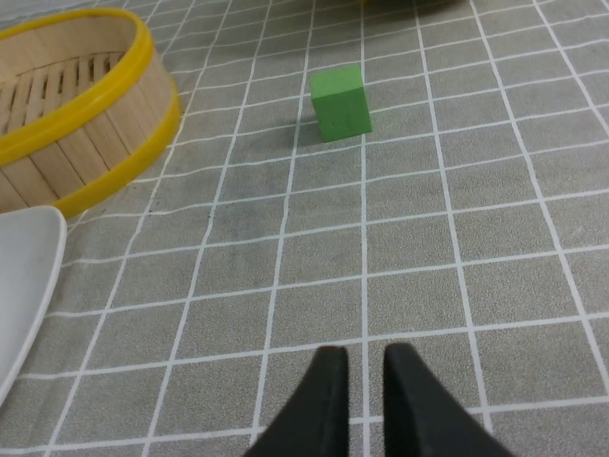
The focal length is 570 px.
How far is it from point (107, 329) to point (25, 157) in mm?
130

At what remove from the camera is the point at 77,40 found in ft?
1.759

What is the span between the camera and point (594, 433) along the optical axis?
0.224 m

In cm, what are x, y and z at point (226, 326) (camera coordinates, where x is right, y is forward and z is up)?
(-4.0, 29.9, -5.1)

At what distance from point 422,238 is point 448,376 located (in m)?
0.089

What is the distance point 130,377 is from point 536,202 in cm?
23.8

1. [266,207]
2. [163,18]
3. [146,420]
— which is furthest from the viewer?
[163,18]

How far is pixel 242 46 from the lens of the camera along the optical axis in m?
0.550

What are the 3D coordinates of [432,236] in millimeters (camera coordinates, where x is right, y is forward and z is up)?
(72, 320, -4)

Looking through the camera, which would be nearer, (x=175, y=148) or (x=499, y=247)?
(x=499, y=247)

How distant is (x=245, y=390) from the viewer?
26.8 cm

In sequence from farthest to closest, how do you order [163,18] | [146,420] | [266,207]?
[163,18] > [266,207] > [146,420]

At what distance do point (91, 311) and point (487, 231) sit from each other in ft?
0.733

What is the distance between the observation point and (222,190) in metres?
0.387

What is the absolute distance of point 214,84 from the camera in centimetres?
50.3

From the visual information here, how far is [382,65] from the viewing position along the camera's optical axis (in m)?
0.478

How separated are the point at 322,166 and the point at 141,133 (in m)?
0.134

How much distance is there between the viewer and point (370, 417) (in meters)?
0.246

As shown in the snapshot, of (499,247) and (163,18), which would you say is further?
(163,18)

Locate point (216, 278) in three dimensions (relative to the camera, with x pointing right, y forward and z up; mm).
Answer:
(-49, 325, -28)

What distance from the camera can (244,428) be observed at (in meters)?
0.254

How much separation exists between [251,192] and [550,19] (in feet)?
1.010

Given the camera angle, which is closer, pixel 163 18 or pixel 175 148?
pixel 175 148
